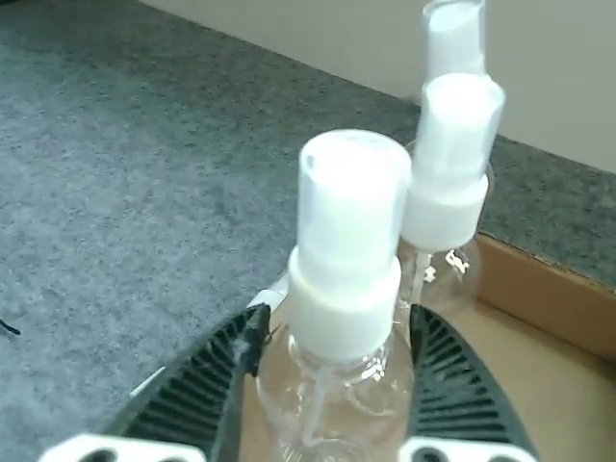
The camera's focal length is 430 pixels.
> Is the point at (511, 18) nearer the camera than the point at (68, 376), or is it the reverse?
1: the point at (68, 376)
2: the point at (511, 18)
1
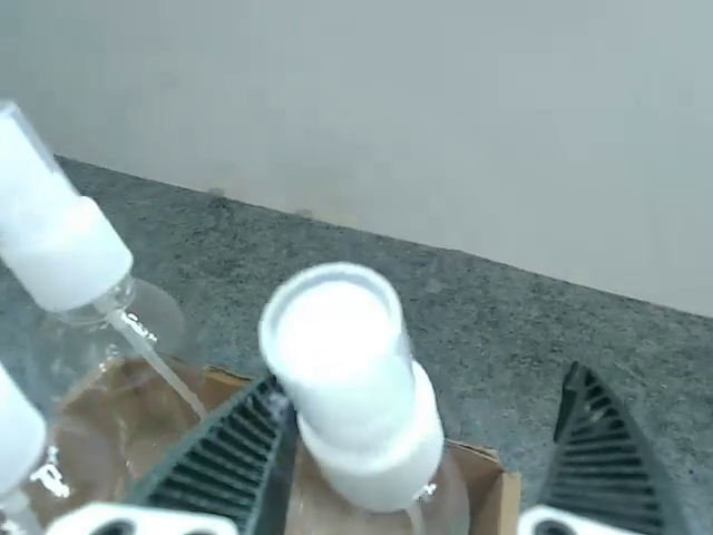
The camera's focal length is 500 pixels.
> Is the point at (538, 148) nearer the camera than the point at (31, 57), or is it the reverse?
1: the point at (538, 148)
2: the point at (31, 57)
1
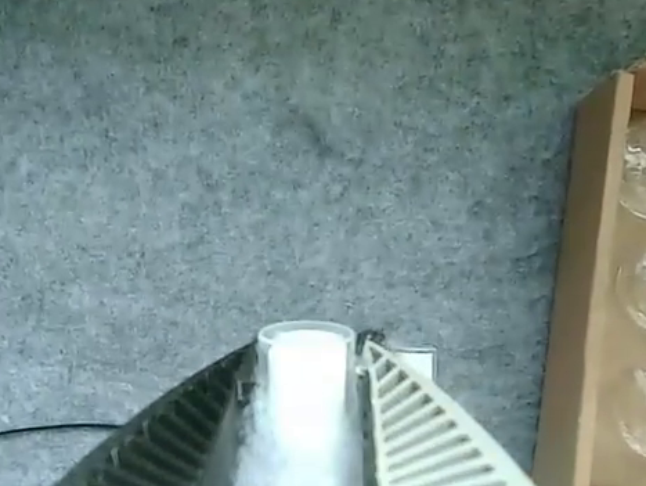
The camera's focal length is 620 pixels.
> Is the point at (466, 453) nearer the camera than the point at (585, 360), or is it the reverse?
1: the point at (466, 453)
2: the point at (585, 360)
1
